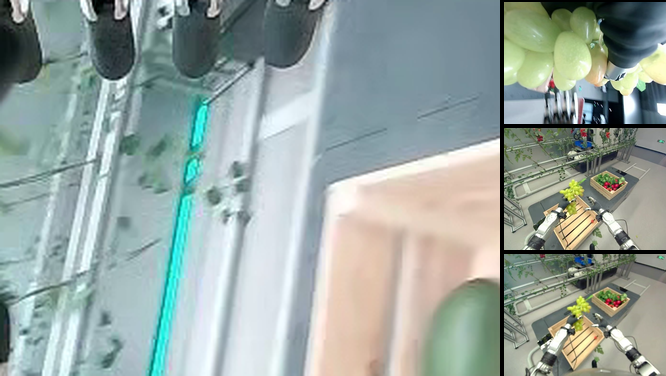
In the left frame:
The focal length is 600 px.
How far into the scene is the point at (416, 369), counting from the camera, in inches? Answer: Roughly 20.9 in.
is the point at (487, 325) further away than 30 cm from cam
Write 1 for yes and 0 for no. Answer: 1
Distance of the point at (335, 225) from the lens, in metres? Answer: The camera is 0.525 m from the point at (335, 225).
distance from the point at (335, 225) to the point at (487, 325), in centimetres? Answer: I get 13.0 cm.
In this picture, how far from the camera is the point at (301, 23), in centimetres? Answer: About 18.3 cm from the camera.
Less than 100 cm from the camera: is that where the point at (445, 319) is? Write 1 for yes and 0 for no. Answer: 1
